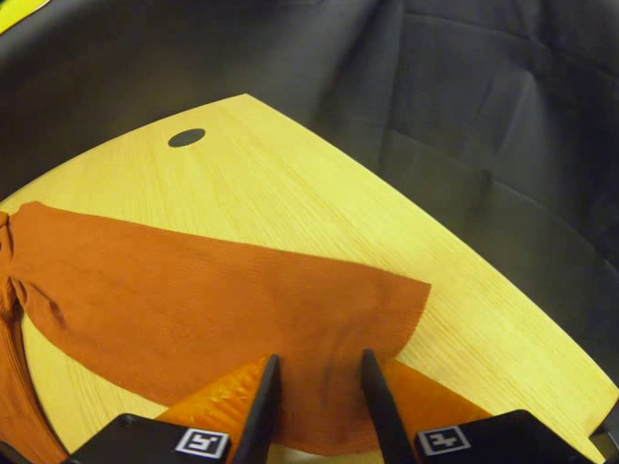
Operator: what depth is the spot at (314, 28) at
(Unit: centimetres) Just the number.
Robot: 41.8
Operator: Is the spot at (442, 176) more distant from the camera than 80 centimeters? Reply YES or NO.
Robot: NO.
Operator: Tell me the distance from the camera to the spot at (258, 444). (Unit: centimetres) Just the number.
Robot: 6.9
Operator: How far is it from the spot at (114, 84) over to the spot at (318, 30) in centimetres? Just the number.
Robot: 38.0
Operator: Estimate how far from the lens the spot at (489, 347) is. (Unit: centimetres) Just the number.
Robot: 12.5
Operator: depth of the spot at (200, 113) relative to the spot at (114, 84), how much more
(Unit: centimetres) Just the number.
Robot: 11.3
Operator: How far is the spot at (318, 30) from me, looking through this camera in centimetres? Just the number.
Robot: 42.2
